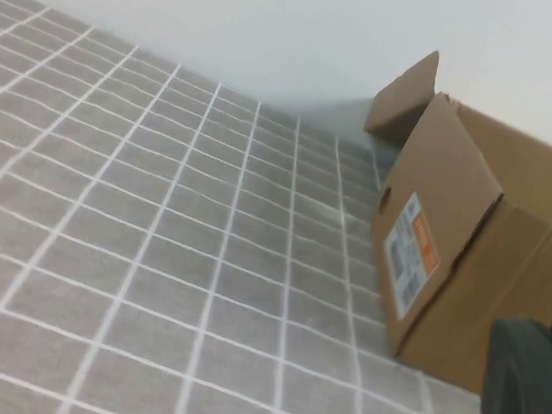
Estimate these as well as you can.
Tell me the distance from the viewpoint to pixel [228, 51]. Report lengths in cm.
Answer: around 75.7 centimeters
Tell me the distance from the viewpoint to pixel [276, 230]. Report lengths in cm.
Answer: around 51.1 centimeters
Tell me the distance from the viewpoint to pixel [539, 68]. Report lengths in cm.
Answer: around 75.2 centimeters
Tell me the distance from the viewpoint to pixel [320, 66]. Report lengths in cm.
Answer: around 76.0 centimeters
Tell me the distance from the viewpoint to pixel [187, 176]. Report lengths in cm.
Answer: around 52.6 centimeters
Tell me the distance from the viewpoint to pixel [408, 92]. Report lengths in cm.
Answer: around 64.9 centimeters
